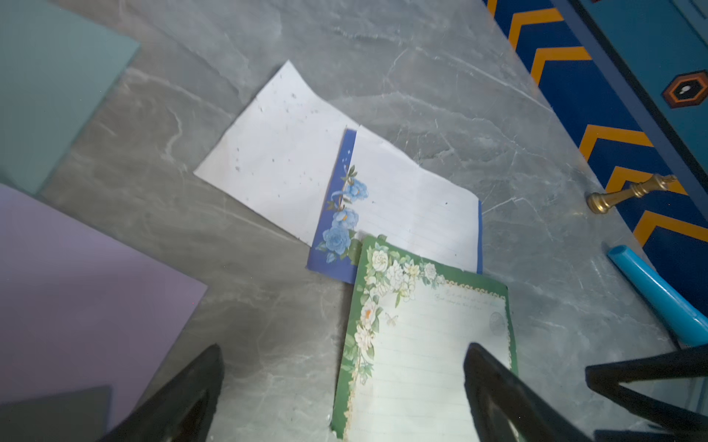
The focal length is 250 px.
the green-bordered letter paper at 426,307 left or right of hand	Right
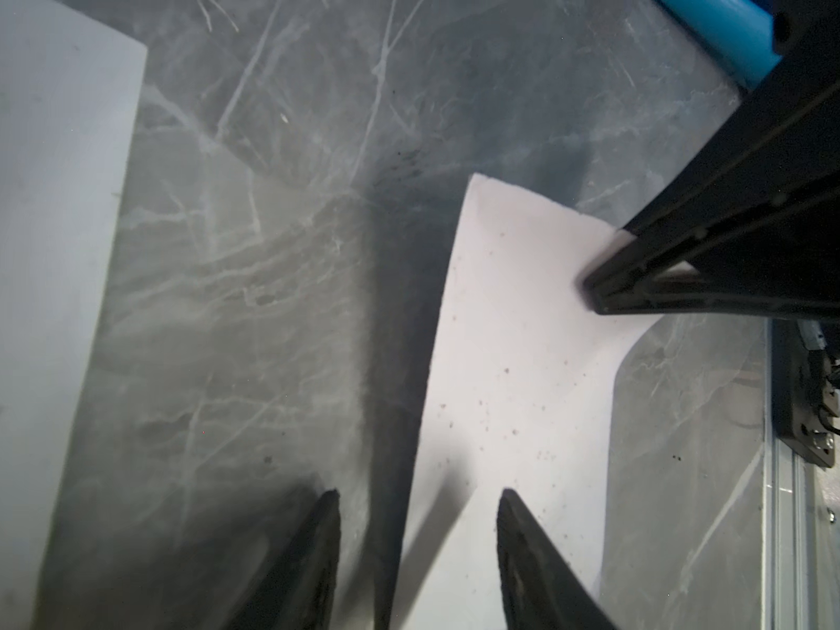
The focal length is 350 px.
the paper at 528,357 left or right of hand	Right
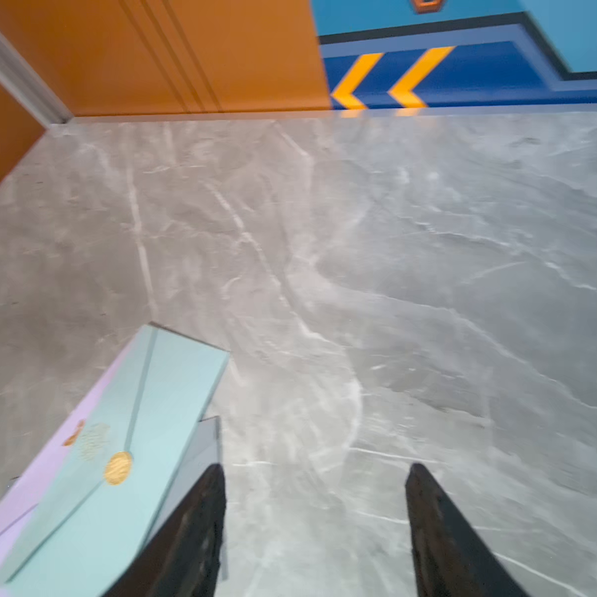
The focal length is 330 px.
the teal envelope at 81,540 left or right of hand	Left
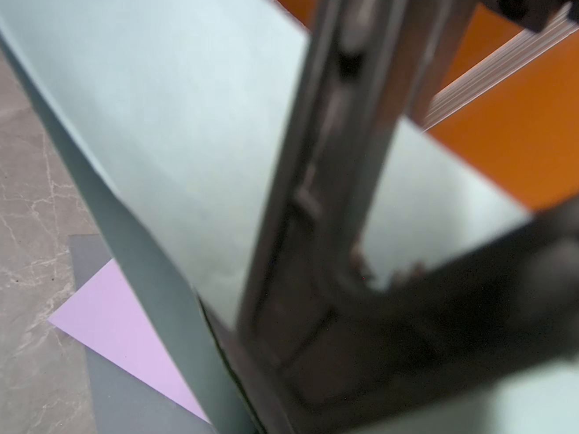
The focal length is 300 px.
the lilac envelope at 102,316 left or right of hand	Left
